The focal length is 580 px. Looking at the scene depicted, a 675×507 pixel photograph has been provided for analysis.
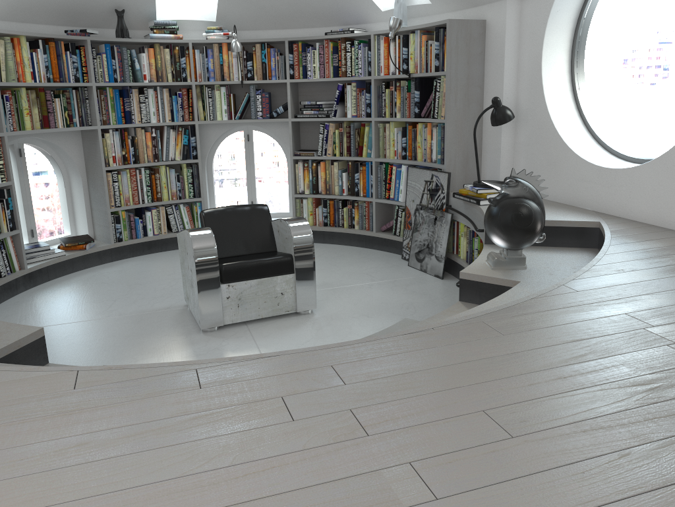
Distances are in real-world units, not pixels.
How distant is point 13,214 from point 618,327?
14.7ft

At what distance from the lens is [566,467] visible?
1.28 m

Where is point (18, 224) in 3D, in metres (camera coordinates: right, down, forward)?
(-2.57, -0.10, 4.71)

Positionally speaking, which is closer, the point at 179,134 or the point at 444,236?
the point at 444,236

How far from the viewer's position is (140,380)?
5.65ft

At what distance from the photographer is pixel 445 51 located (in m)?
4.70

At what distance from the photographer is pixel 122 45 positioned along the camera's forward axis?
5652 mm

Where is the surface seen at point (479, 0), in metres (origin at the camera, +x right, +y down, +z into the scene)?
(1.13, -1.87, 4.66)

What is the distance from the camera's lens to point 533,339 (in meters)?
1.93

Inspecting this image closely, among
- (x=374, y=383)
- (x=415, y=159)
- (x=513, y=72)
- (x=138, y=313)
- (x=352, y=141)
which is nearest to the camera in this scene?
(x=374, y=383)

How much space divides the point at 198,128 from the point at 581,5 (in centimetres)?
381

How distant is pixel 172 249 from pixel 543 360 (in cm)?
479

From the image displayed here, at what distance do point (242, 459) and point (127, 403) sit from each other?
0.44 metres

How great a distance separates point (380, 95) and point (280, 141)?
1.42 meters

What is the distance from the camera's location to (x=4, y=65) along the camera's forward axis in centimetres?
457

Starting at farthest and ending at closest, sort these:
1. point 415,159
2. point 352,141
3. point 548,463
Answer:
point 352,141 → point 415,159 → point 548,463

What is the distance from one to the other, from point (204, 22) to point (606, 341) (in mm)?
5156

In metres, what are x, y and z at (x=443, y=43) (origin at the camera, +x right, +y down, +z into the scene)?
(0.86, -1.56, 4.74)

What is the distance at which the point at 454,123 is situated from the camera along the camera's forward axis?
478cm

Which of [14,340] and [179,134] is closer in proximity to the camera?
[14,340]

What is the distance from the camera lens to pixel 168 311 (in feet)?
13.9

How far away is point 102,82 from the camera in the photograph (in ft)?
17.4

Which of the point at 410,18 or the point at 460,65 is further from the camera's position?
the point at 410,18
